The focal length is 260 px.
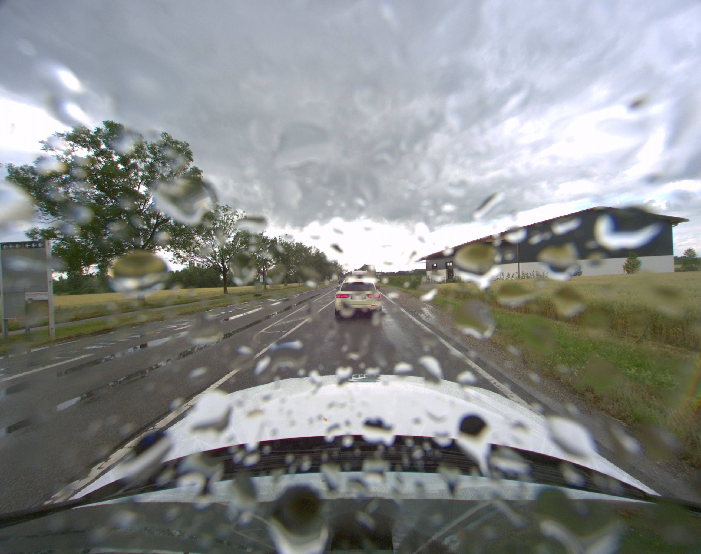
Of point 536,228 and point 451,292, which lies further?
point 536,228

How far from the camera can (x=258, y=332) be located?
7697 millimetres

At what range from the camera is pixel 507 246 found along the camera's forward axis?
42.7m

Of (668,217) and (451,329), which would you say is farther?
(668,217)

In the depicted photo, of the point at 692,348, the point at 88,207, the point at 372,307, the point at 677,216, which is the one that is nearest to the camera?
the point at 692,348

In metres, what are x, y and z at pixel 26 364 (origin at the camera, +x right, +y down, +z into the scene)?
(-7.24, 1.92, 5.77)

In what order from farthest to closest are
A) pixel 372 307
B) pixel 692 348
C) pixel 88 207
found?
pixel 88 207 → pixel 372 307 → pixel 692 348

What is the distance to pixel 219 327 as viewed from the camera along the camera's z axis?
30.1 ft

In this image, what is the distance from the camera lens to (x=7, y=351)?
7476 millimetres

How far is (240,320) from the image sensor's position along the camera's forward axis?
33.5 ft

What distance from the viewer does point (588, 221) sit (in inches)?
1522

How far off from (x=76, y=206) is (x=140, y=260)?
18.0ft

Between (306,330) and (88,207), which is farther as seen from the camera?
(88,207)

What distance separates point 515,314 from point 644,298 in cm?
368

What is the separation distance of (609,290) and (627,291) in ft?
2.20

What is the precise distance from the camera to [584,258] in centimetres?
3861

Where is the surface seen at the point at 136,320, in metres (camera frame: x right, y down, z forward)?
(-10.33, 2.11, 12.40)

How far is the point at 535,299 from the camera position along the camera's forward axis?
35.1 ft

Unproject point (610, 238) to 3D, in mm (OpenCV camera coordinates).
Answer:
(37496, -5317, 38557)

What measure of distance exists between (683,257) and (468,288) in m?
38.3

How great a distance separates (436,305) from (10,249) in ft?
55.5

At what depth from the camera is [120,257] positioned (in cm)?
2103

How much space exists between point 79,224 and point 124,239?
10.6ft
